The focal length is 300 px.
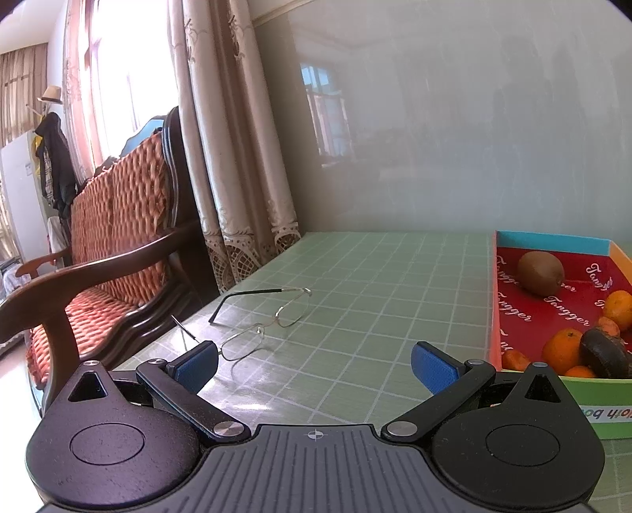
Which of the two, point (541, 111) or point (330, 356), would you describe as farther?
point (541, 111)

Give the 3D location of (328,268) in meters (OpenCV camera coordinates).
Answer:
(0.017, -0.006, 0.424)

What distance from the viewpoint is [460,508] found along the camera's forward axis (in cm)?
3.5

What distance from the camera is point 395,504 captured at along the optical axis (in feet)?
0.13

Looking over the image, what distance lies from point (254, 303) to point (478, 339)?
25.7 centimetres

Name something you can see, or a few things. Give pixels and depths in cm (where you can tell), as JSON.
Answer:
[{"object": "fruit box", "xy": [582, 393]}, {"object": "kiwi", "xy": [540, 273], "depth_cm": 23.5}]

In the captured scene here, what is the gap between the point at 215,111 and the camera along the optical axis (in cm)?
49.5

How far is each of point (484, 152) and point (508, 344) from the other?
0.36 metres

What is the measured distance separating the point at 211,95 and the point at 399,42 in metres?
0.37

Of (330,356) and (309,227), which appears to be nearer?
(330,356)

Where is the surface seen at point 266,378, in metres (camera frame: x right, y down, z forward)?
(-0.042, 0.089, 0.235)

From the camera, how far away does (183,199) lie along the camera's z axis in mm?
653

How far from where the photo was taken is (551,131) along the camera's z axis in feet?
1.07

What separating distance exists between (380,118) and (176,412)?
548 millimetres

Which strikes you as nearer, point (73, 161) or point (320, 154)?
point (320, 154)

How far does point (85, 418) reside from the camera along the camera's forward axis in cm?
5.1

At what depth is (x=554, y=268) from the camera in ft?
0.76

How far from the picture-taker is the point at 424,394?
188 mm
